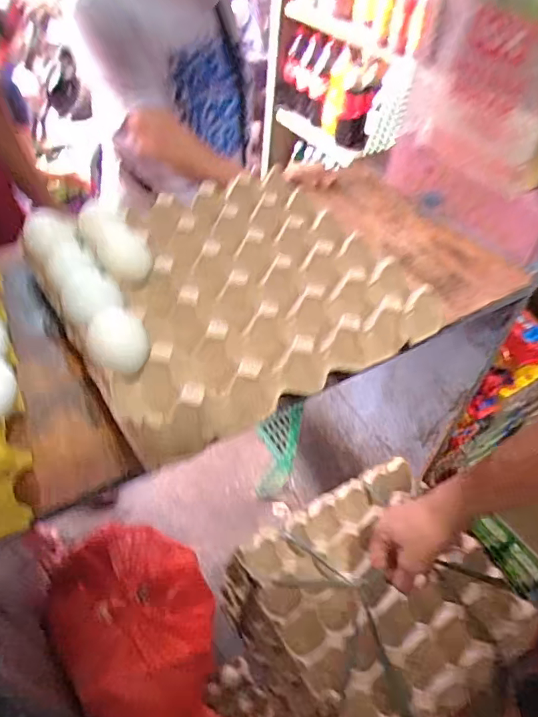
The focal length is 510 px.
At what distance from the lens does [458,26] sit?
48.3cm

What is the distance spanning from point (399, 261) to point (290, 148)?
2069mm

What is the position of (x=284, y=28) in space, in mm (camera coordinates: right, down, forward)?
(57, -1252, 1941)

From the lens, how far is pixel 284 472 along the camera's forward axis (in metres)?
1.352

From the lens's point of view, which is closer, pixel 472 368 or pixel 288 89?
pixel 472 368

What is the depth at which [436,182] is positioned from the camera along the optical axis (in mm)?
587

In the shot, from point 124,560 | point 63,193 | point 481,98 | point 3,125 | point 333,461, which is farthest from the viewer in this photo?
point 63,193

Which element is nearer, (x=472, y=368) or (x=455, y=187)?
(x=455, y=187)

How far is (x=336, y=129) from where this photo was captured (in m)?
1.948

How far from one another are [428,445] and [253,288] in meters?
0.456

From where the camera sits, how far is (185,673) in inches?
29.90

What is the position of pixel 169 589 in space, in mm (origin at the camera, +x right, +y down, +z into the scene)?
(-160, 370, 821)

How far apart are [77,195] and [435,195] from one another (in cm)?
187.2

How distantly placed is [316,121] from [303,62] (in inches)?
10.11

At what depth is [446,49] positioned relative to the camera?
50.3 centimetres

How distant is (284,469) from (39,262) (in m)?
1.013

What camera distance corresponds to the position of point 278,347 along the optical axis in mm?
425

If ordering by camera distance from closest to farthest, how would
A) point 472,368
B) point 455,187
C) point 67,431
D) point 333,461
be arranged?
point 67,431, point 455,187, point 472,368, point 333,461

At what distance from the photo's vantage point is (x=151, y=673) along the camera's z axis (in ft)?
2.427

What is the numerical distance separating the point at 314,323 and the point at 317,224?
139 millimetres

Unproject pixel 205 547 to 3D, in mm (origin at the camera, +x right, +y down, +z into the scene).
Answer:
(-157, 468, 1269)

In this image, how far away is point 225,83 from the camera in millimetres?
938

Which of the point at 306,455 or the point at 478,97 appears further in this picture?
the point at 306,455
